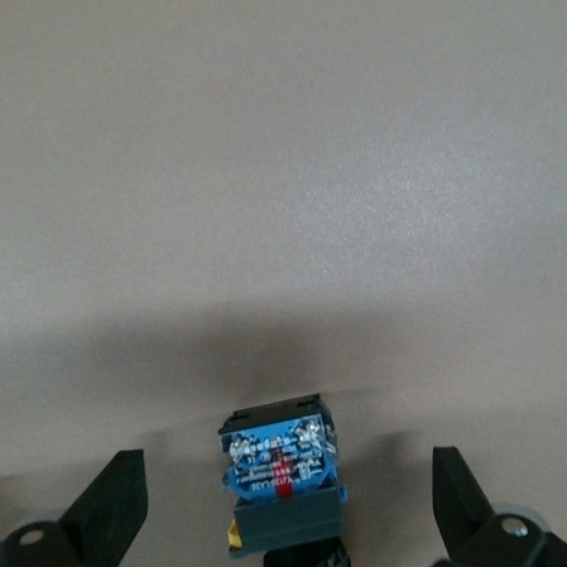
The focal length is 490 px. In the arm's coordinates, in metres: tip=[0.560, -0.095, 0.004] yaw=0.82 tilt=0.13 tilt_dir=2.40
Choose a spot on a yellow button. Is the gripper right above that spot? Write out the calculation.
Yellow button: at (235, 534)
Spot straight below the gripper: (288, 457)
Gap right in the picture ≈ -0.017 m
Gap up in the picture ≈ -0.023 m
Picture right, in the arm's axes = (cos(yaw), sin(yaw)) = (cos(0.82), sin(0.82)) = (0.682, 0.731)
Picture up, in the arm's axes = (-sin(yaw), cos(yaw)) = (-0.731, 0.682)
Move = gap right * picture right + gap up * picture up = -0.017 * (0.682, 0.731) + (-0.023) * (-0.731, 0.682) = (0.005, -0.028) m
New position = tip + move = (0.560, -0.095) + (0.005, -0.028) = (0.565, -0.123) m
Length of the move = sqrt(0.005^2 + (-0.028)^2) = 0.028 m
Lined up (within 0.02 m)? 0.028 >= 0.02, so no
